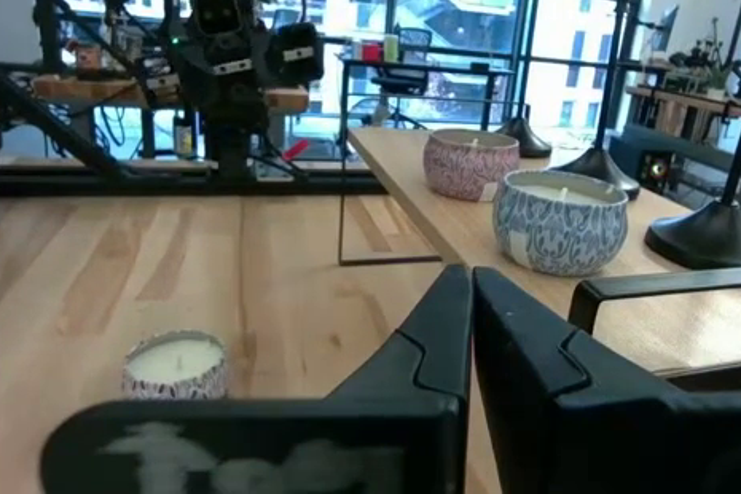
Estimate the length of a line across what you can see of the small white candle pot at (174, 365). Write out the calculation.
Actual size ≈ 6.0 cm
Edge pixels: (125, 364), (225, 364)
Apparent size = 225 − 125 = 100 px
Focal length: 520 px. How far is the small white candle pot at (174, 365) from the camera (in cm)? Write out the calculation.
Depth = focal length × actual size ÷ apparent size = 520 × 6.0 ÷ 100 = 31.2 cm
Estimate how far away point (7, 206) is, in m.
0.596
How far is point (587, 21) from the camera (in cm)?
476.7
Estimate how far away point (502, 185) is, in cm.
24.3
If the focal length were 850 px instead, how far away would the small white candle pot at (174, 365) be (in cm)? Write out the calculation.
Depth = focal length × actual size ÷ apparent size = 850 × 6.0 ÷ 100 = 51.0 cm
